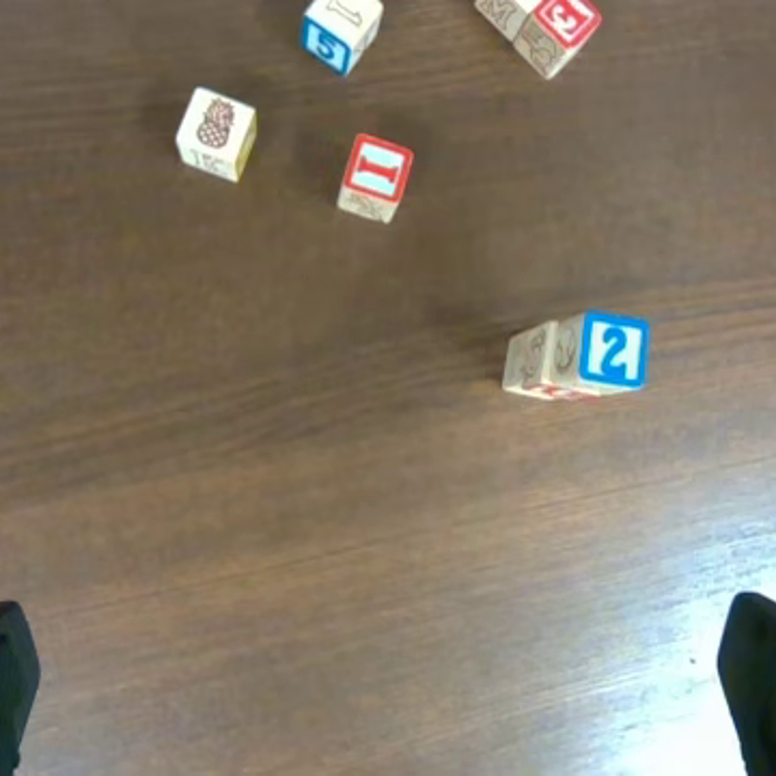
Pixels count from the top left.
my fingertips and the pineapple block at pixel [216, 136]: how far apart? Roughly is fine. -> ~302 millimeters
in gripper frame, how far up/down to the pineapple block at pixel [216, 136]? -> 33 millimeters up
